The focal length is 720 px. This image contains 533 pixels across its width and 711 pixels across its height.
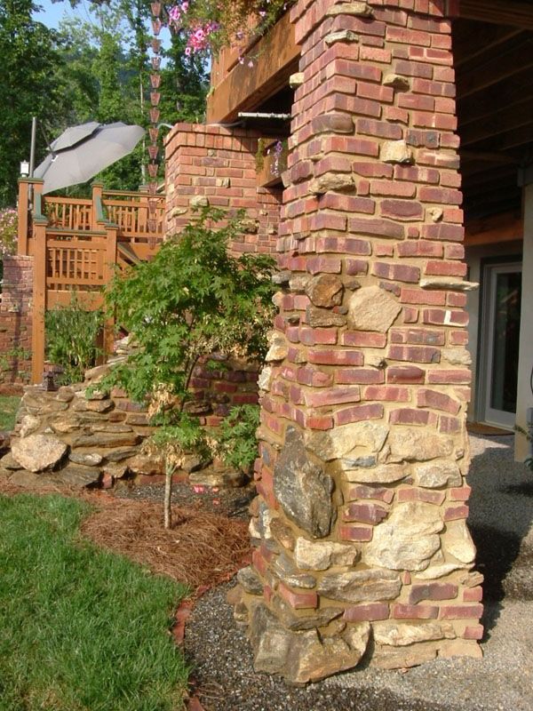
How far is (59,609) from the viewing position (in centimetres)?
312

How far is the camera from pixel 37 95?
2178 cm

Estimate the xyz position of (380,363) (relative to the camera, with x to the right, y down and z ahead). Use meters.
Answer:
(0.44, 0.03, 2.78)

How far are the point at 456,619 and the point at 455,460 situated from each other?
2.06 ft

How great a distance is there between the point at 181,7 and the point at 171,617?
3.90 m

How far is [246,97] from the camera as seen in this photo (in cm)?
519

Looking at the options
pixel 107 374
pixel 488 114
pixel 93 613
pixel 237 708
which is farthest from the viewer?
pixel 488 114

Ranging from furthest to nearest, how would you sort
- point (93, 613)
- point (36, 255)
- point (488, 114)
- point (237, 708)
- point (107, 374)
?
point (36, 255) → point (488, 114) → point (107, 374) → point (93, 613) → point (237, 708)

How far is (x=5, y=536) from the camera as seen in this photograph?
13.4 feet

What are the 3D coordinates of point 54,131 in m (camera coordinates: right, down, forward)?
(-8.28, -8.77, 28.33)

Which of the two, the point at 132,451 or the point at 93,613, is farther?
the point at 132,451

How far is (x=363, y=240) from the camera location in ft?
9.11

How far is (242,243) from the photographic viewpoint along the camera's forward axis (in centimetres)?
590

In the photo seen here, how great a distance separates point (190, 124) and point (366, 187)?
321 cm

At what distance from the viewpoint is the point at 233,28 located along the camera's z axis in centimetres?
471

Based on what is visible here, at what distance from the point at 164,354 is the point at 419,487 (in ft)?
5.69

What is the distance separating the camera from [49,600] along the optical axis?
10.6 feet

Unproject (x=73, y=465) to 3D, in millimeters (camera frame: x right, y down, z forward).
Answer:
(-1504, 854, 5641)

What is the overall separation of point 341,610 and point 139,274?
2176 mm

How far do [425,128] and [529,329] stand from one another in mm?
4343

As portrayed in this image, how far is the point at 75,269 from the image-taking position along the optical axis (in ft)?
30.6

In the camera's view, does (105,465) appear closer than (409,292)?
No

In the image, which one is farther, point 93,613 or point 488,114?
point 488,114
